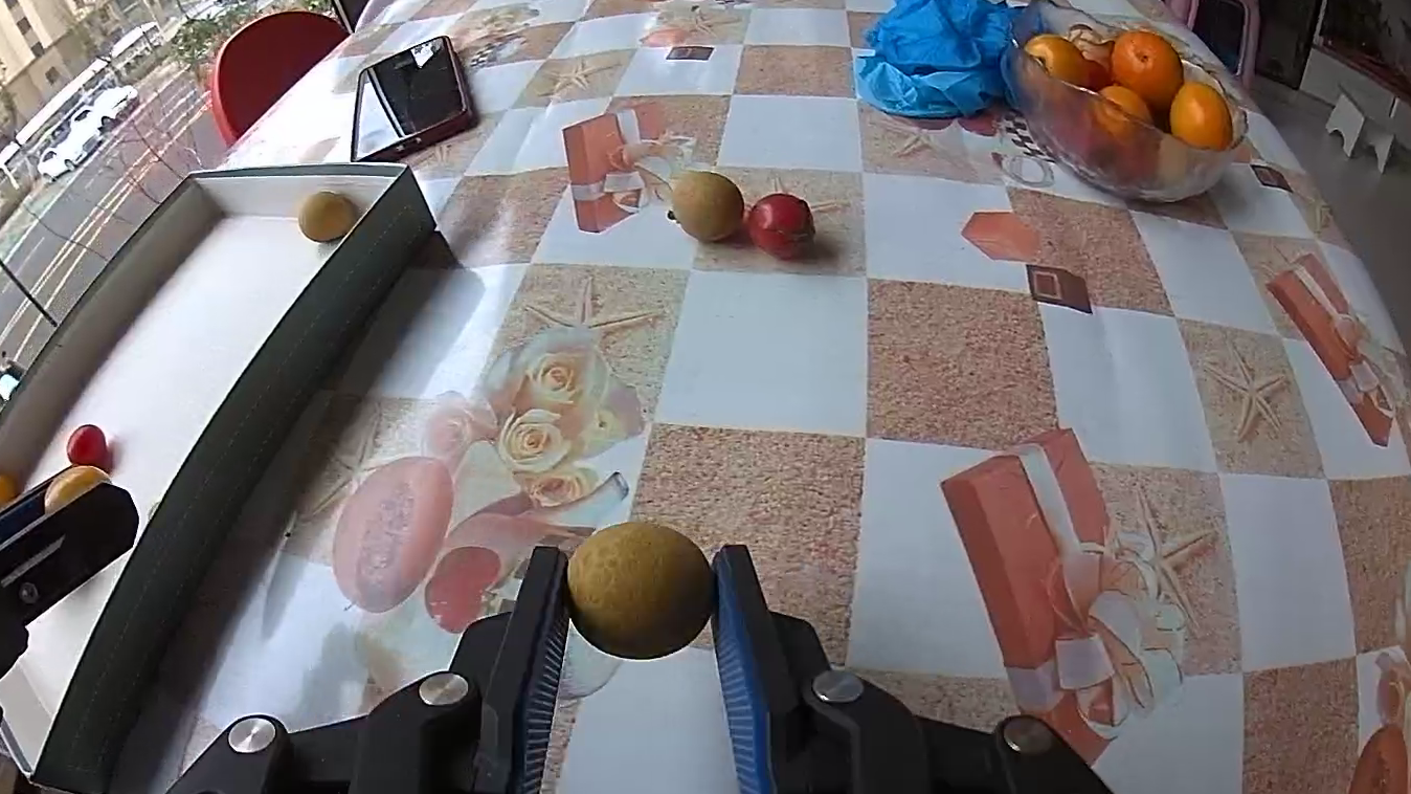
Taking the top-left corner as the origin, which would have the minimum y pixel coordinate, the brown-yellow round fruit located at (637, 580) or the red fruit located at (783, 226)?
the red fruit

If the dark phone were shoved sideways into the red fruit located at (783, 226), which side of the dark phone would take the hit, right or left, as the camera sees it?
right

Suppose the right side of the image were blacked out. Would the dark phone be hidden?
no

If a photographer sorted just the dark phone and the brown-yellow round fruit located at (637, 580) into near and far layers, would the dark phone go in the background or the foreground?
the background

